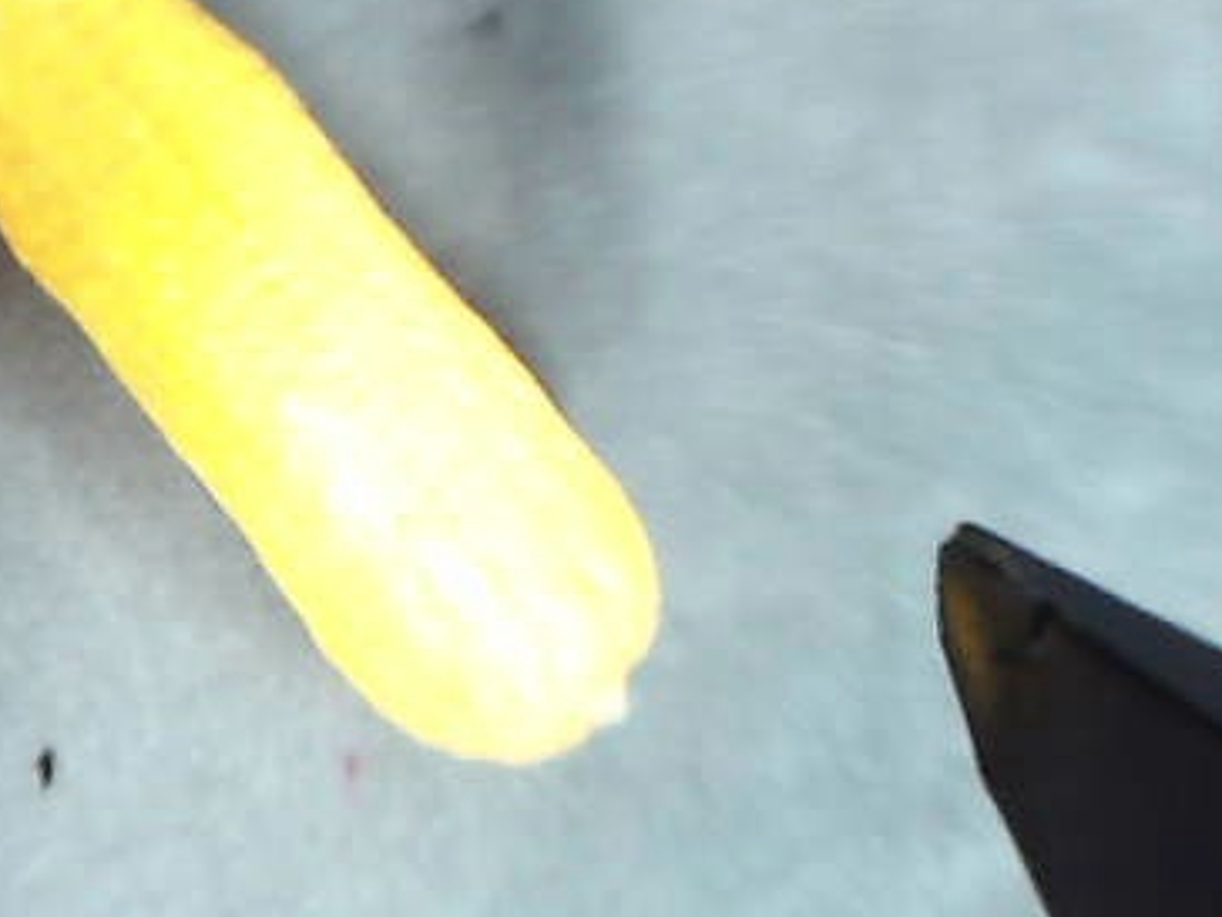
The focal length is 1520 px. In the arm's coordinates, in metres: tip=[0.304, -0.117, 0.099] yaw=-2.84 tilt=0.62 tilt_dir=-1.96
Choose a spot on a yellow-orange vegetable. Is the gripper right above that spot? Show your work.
Yellow-orange vegetable: pixel (441, 525)
Going straight down, the gripper lands at: (228, 540)
Gap right in the picture ≈ 0.022 m
Gap up in the picture ≈ 0.003 m
Picture right, in the arm's axes = (cos(yaw), sin(yaw)) = (cos(-2.84), sin(-2.84)) = (-0.955, -0.297)
Picture up, in the arm's axes = (-sin(yaw), cos(yaw)) = (0.297, -0.955)
Move = gap right × picture right + gap up × picture up = 0.022 × (-0.955, -0.297) + 0.003 × (0.297, -0.955) = (-0.020, -0.009) m
Target = tip + move = (0.304, -0.117) + (-0.020, -0.009) = (0.284, -0.126) m
Distance to move = √((-0.020)² + (-0.009)²) = 0.022 m
Lined up (within 0.02 m)? 0.022 ≥ 0.02, so no
